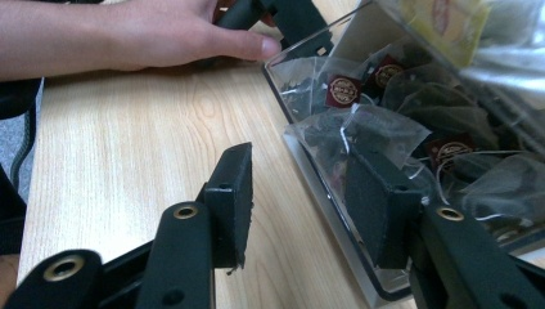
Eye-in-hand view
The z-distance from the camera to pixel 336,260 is 177 millimeters.
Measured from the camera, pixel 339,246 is 182 millimeters away.
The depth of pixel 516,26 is 62 millimeters.
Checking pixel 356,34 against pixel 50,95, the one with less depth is pixel 356,34.
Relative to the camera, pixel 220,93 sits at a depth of 251 millimeters.
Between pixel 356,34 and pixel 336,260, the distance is 138 millimeters.
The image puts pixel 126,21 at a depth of 198 millimeters.
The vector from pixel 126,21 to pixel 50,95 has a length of 92 millimeters.
